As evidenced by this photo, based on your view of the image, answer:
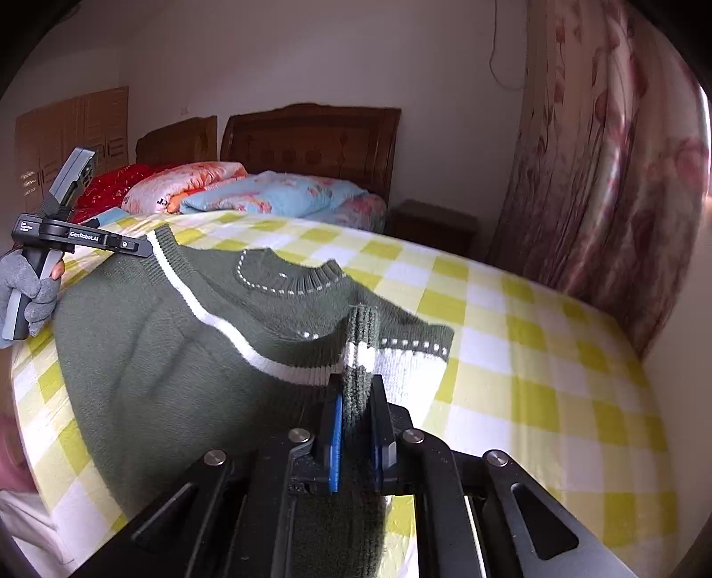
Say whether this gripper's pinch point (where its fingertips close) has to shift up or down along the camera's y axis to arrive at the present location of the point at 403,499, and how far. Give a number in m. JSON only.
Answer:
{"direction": "down", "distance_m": 0.080}

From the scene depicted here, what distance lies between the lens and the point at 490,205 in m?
1.460

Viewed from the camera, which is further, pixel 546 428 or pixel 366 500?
pixel 546 428

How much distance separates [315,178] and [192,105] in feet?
6.844

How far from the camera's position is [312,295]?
0.922ft

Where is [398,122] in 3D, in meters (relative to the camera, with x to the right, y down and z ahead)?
(0.274, -1.158, 1.386)

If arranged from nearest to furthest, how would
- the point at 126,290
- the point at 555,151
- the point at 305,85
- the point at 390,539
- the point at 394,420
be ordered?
the point at 394,420 < the point at 390,539 < the point at 126,290 < the point at 555,151 < the point at 305,85

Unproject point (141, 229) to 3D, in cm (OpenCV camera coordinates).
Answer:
(-47.4, -17.9, 45.4)

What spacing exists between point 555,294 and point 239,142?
7.730 feet

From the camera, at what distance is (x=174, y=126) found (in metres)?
1.950

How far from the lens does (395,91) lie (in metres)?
1.317

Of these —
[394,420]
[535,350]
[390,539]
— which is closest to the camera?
[394,420]

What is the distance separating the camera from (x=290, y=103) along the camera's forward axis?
62.54 inches

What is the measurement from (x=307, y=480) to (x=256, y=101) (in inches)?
98.10

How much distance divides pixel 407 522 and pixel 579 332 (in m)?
0.342

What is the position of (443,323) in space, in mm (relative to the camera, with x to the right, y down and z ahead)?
(96, 15, 281)

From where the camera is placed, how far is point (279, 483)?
0.054m

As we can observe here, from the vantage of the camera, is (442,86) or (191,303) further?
(442,86)

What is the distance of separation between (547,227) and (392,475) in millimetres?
813

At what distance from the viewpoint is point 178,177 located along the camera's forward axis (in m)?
1.042

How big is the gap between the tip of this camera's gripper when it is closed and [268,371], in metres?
0.099

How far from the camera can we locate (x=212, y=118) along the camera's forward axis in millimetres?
1830

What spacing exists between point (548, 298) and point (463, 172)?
4.629ft

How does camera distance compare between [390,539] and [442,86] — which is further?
[442,86]

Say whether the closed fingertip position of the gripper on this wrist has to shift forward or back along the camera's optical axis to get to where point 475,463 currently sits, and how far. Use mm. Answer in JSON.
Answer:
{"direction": "back", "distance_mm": 64}

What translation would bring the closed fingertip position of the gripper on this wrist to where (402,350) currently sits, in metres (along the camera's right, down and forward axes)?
(0.035, -0.006, 0.070)

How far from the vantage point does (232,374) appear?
193 millimetres
